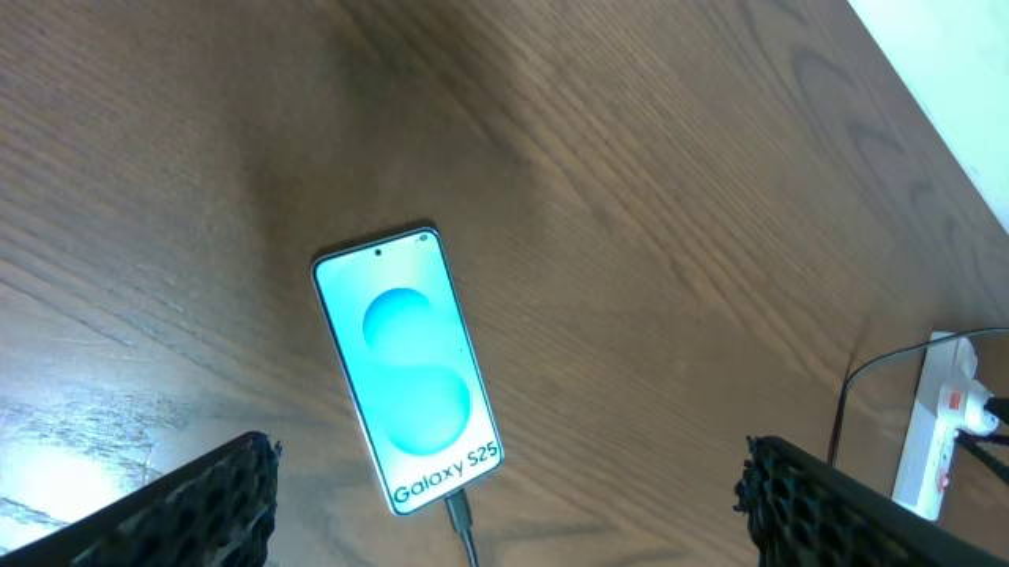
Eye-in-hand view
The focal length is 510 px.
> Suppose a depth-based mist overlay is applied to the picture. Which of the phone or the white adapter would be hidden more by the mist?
the white adapter
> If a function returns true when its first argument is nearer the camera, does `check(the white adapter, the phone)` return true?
no
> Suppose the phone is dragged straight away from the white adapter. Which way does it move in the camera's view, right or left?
left
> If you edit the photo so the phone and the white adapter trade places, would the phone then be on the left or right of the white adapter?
right
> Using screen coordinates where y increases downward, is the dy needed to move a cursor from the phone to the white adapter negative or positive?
positive
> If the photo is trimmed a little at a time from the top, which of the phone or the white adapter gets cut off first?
the phone
